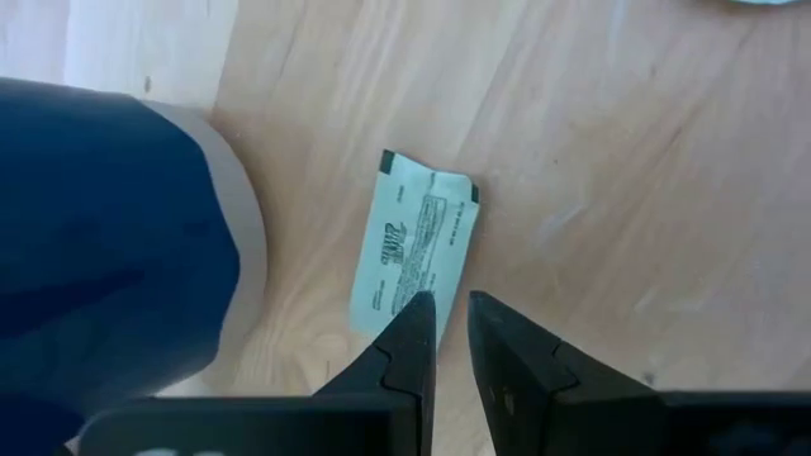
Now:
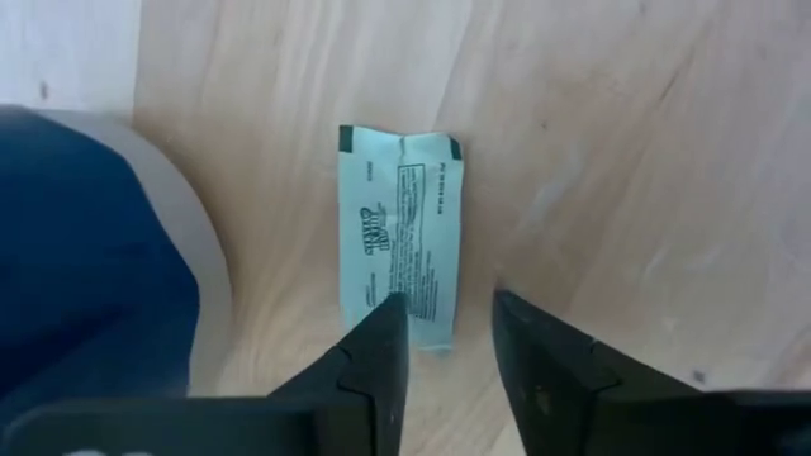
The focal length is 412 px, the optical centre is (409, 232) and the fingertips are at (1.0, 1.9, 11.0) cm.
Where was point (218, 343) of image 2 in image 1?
[249, 315]
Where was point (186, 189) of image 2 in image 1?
[245, 180]
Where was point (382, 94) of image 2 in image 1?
[416, 123]
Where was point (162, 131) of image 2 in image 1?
[233, 128]
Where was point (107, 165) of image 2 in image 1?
[188, 147]
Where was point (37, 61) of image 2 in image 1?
[146, 58]
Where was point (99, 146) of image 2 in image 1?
[182, 134]
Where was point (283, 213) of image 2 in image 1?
[320, 210]
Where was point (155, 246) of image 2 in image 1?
[211, 225]
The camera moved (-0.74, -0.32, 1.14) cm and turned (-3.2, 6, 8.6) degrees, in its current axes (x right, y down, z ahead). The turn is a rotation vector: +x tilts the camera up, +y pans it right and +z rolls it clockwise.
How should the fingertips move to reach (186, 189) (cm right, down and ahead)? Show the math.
Match in image 1: (245, 180)
Lens distortion: small
With the camera's turn undone = (245, 180) rotated by (3.2, -6, -8.6) degrees = (183, 183)
Shift in y = 183 - 189 = -6 px, too small to triangulate
Depth by eye ~ 11.0 cm
Right of the camera = (x - centre x) * depth / focal length = (186 - 409) * 11.0 / 412 = -6.0 cm
Down from the camera = (y - centre y) * depth / focal length = (189 - 232) * 11.0 / 412 = -1.1 cm
Offset = (right, down, depth) - fingertips = (-6.0, -1.1, 11.0) - (1.0, 1.9, 11.0) = (-7.0, -3.0, 0.0) cm
Between the fingers? no
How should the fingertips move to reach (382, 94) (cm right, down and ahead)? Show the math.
Match in image 1: (416, 123)
Lens distortion: small
With the camera's turn undone = (416, 123) rotated by (3.2, -6, -8.6) degrees = (354, 101)
Shift in x = 354 - 382 = -28 px
Pixels from centre = 354 - 409 = -55 px
Depth = (focal length * move right - pixels from centre * move ahead) / shift = (412 * (-0.74) - (-55) * 1.14) / (-28) = (-304.88 - (-62.7)) / (-28) = -242.18 / (-28) = 8.6 cm
Right of the camera = (x - centre x) * depth / focal length = (382 - 409) * 8.6 / 412 = -0.6 cm
Down from the camera = (y - centre y) * depth / focal length = (94 - 232) * 8.6 / 412 = -2.9 cm
Offset = (right, down, depth) - fingertips = (-0.6, -2.9, 8.6) - (1.0, 1.9, 11.0) = (-1.6, -4.8, -2.4) cm
Between the fingers? no
